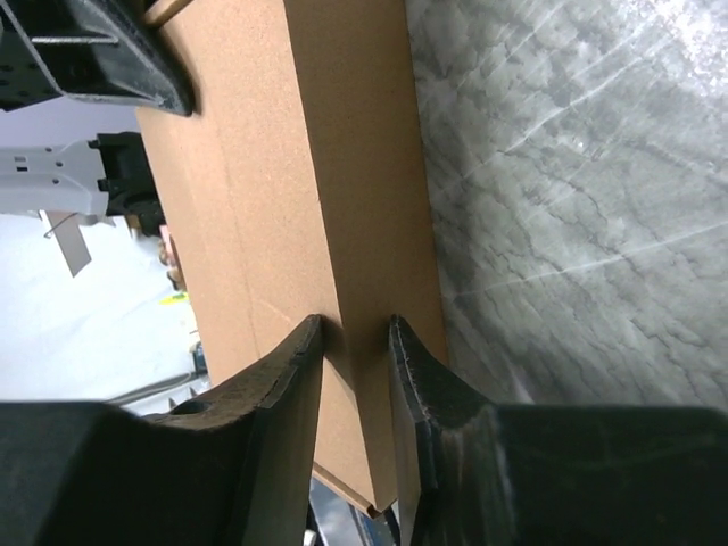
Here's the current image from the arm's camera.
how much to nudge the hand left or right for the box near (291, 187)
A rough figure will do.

18 mm to the left.

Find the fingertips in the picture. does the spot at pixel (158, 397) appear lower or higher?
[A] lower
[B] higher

A

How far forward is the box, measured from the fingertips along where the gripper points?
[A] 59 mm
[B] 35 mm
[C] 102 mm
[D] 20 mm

D

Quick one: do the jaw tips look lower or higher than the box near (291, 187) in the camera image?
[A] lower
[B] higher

A

